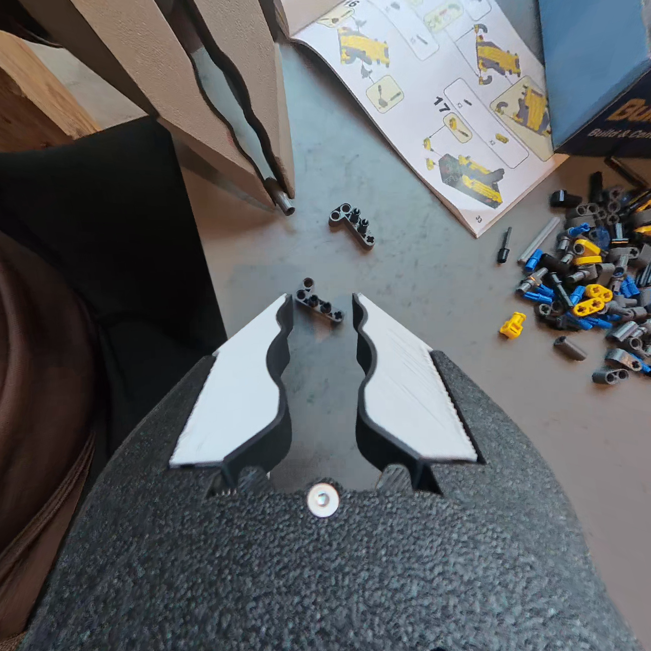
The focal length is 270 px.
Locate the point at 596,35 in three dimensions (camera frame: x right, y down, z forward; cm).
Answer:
(15.3, -16.4, 15.4)

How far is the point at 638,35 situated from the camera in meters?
0.13

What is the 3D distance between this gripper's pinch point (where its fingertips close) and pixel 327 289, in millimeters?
15

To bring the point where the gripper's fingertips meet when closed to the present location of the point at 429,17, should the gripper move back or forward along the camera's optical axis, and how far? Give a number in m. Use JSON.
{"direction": "forward", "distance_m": 0.030}

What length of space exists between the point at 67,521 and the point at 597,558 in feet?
1.19

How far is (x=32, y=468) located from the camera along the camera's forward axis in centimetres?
18.6

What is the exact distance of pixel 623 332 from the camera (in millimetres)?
164

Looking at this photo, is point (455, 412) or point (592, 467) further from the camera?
point (592, 467)

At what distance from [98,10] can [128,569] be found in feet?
0.55

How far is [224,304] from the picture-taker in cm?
16.1

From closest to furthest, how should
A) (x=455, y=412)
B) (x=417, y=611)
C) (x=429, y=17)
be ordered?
(x=417, y=611) < (x=455, y=412) < (x=429, y=17)

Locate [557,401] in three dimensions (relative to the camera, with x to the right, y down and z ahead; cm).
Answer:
(13.9, 4.6, 16.4)

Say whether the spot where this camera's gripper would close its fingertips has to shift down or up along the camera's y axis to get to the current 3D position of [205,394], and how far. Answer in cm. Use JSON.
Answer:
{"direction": "down", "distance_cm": 3.4}

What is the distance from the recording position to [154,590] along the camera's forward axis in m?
0.04

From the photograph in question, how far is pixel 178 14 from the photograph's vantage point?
0.14 metres

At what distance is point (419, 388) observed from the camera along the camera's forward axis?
8.1 cm

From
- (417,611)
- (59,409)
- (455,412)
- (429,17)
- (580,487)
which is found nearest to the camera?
(417,611)

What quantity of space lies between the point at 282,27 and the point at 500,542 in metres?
0.28

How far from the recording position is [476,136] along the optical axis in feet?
0.60

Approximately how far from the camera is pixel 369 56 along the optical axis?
17.6cm

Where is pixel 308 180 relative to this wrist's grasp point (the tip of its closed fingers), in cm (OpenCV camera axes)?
(-1.0, -7.8, 2.1)

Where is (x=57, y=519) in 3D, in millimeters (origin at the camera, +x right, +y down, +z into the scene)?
(-209, 151, 213)

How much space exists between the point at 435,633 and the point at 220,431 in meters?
0.05

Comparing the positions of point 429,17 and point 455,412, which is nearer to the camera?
point 455,412

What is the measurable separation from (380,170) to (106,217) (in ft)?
0.89

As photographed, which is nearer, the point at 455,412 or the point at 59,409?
the point at 455,412

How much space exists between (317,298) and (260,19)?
122 millimetres
